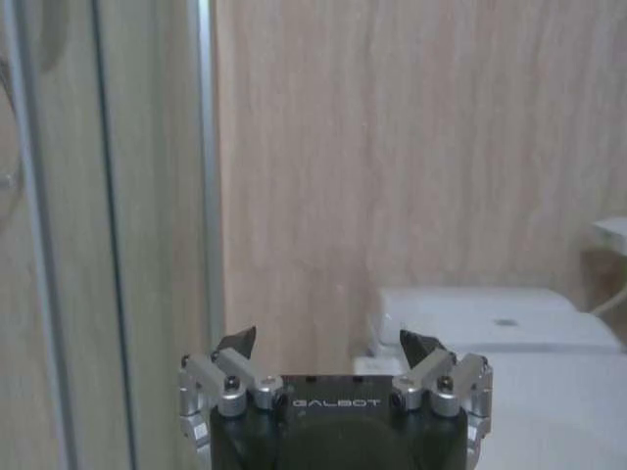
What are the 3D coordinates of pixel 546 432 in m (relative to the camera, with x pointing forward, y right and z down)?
(0.422, 0.302, 0.193)

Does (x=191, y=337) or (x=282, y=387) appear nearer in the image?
(x=282, y=387)

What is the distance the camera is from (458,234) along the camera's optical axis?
806 millimetres

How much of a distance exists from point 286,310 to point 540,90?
2.395 feet

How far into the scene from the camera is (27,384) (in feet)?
2.473

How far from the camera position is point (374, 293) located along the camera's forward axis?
2.690 ft

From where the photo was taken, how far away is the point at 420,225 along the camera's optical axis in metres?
0.798

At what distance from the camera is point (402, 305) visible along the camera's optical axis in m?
0.671

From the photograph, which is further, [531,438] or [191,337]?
[191,337]

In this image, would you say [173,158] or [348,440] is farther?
[173,158]

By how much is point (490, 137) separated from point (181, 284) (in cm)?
76.7

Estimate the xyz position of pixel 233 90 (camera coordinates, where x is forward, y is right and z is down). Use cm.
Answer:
(73.1, -19.6, -25.6)

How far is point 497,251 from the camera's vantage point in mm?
820

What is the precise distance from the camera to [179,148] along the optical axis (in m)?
0.699

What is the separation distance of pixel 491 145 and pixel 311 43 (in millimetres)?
467

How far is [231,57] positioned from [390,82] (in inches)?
14.37

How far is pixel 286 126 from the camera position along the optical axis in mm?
743

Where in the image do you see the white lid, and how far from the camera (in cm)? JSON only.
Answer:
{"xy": [549, 412], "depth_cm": 44.3}
